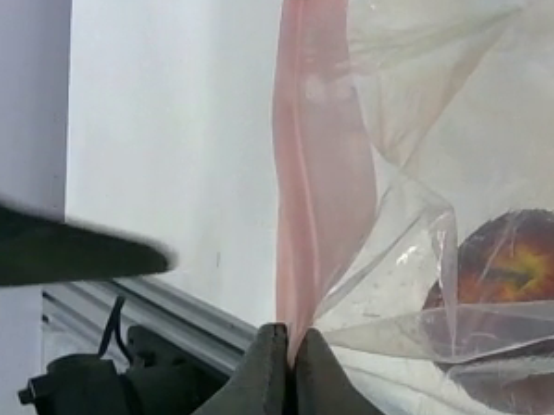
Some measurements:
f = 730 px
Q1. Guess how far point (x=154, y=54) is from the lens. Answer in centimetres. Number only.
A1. 65.8

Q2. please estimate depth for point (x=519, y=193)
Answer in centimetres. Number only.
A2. 33.5

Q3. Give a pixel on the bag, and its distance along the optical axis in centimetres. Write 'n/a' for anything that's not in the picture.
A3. (x=477, y=108), 35.5cm

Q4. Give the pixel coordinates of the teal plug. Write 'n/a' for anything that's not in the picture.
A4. n/a

